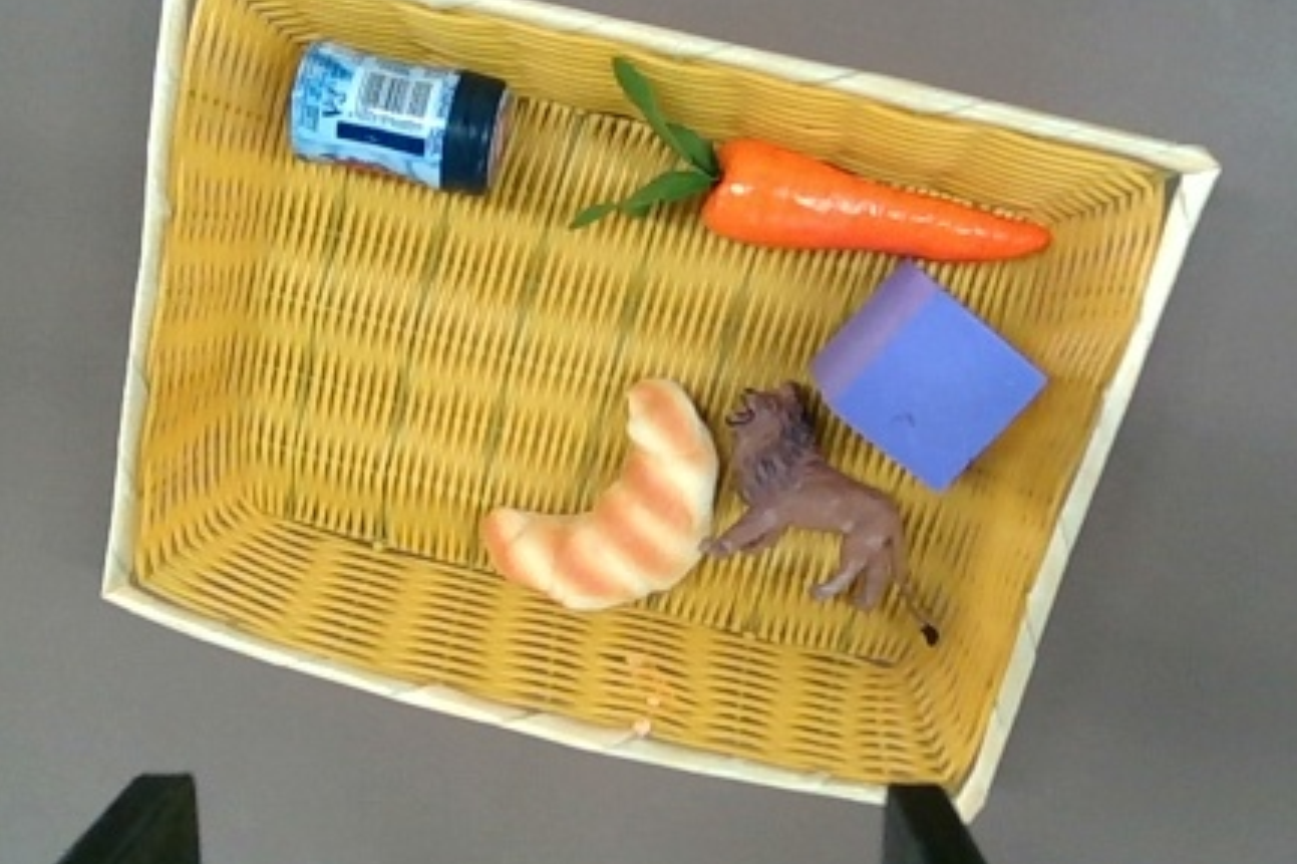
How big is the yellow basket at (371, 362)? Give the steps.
Real size ≈ 37.7 cm
Edges: (138, 284), (1091, 490)
Apparent size = √((1091 − 138)² + (490 − 284)²) = 975 px
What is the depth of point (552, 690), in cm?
50.5
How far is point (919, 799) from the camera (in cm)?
13.8
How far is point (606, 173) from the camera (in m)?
0.488
